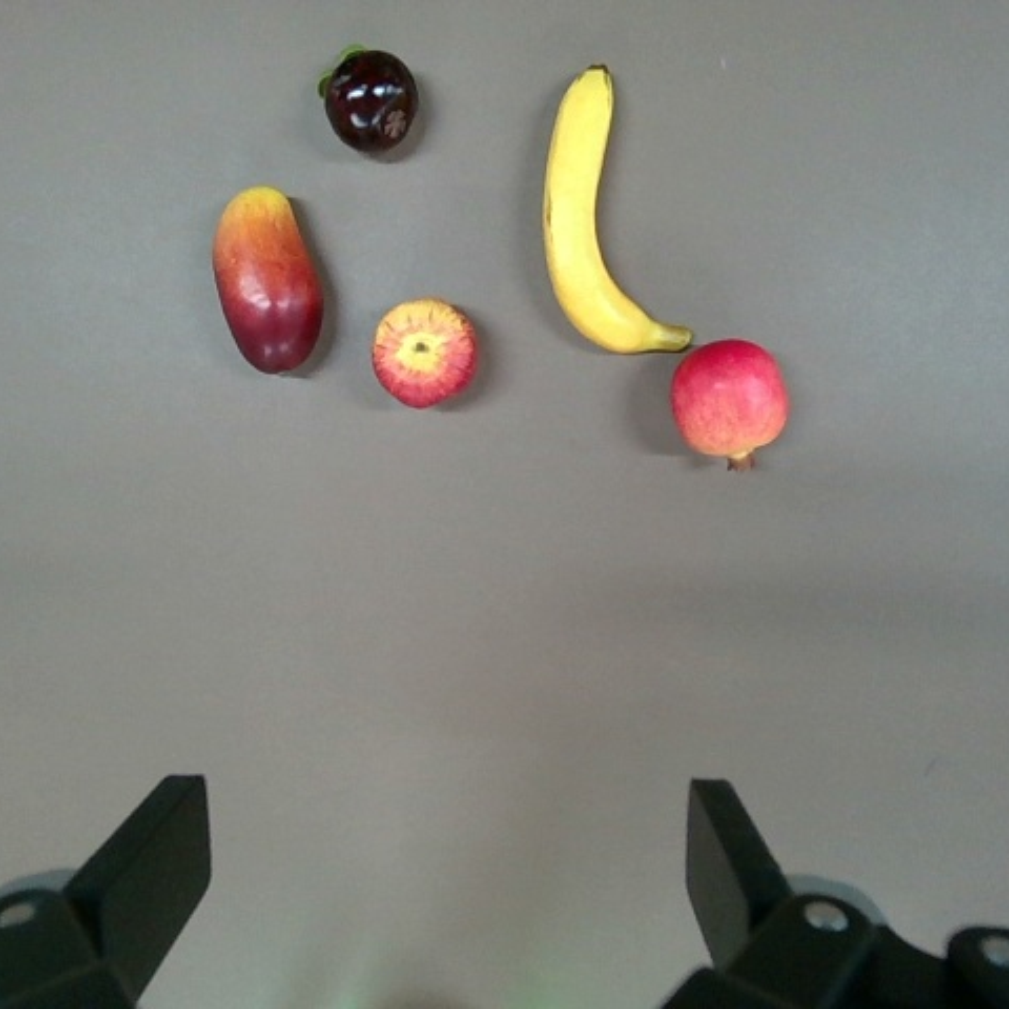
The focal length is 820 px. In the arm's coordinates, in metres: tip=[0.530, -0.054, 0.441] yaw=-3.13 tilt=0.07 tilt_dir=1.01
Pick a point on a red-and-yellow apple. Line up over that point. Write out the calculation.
Red-and-yellow apple: pixel (425, 349)
Where the gripper would land: (508, 508)
Error right in the image ≈ -0.050 m
Error up in the image ≈ 0.114 m
Image right, in the arm's axes = (cos(yaw), sin(yaw)) = (cos(-3.13), sin(-3.13)) = (-1.000, -0.012)
Image up, in the arm's axes = (-sin(yaw), cos(yaw)) = (0.012, -1.000)
Move = error right × image right + error up × image up = -0.050 × (-1.000, -0.012) + 0.114 × (0.012, -1.000) = (0.051, -0.113) m
New position = tip + move = (0.530, -0.054) + (0.051, -0.113) = (0.581, -0.167) m
Length of the move = √(0.051² + (-0.113)²) = 0.124 m
Already lined up (within 0.02 m)? 0.124 ≥ 0.02, so no
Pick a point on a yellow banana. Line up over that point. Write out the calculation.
Yellow banana: pixel (577, 221)
Where the gripper would land: (508, 508)
Error right in the image ≈ 0.049 m
Error up in the image ≈ 0.194 m
Image right, in the arm's axes = (cos(yaw), sin(yaw)) = (cos(-3.13), sin(-3.13)) = (-1.000, -0.012)
Image up, in the arm's axes = (-sin(yaw), cos(yaw)) = (0.012, -1.000)
Move = error right × image right + error up × image up = 0.049 × (-1.000, -0.012) + 0.194 × (0.012, -1.000) = (-0.047, -0.195) m
New position = tip + move = (0.530, -0.054) + (-0.047, -0.195) = (0.483, -0.249) m
Length of the move = √((-0.047)² + (-0.195)²) = 0.201 m
Already lined up (within 0.02 m)? 0.201 ≥ 0.02, so no
